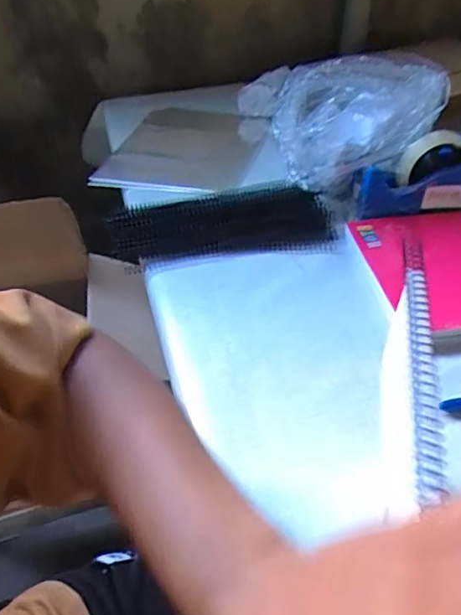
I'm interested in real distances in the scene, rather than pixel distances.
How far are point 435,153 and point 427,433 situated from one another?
512 millimetres

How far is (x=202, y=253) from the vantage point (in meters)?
0.633

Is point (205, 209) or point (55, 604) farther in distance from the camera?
point (205, 209)

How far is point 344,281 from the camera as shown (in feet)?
1.933

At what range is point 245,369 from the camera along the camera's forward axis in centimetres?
49.9

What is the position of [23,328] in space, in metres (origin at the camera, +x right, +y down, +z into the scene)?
(-0.110, 0.011, 0.269)

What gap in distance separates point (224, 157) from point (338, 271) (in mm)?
365

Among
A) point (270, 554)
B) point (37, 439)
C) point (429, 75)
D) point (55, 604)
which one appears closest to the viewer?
point (270, 554)

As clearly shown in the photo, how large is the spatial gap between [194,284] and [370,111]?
0.993ft

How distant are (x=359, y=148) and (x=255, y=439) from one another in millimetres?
362

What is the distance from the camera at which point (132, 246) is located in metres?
0.692

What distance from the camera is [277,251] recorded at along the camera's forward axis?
0.642 meters

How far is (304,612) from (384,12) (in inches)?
52.37

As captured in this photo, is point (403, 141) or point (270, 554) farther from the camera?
point (403, 141)

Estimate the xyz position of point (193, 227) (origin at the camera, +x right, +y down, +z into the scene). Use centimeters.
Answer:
(-4.9, -10.6, 67.2)

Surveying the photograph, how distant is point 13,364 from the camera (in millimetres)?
251

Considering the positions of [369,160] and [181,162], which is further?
[181,162]

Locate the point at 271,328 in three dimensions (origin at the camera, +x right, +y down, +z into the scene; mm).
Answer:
(43, 22, 544)

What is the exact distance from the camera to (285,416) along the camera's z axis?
0.466 m

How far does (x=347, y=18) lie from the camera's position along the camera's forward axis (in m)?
1.143

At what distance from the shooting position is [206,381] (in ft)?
1.598

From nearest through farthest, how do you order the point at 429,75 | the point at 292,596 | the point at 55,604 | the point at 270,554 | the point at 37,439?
the point at 292,596 → the point at 270,554 → the point at 37,439 → the point at 55,604 → the point at 429,75

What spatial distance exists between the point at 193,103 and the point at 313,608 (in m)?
0.980
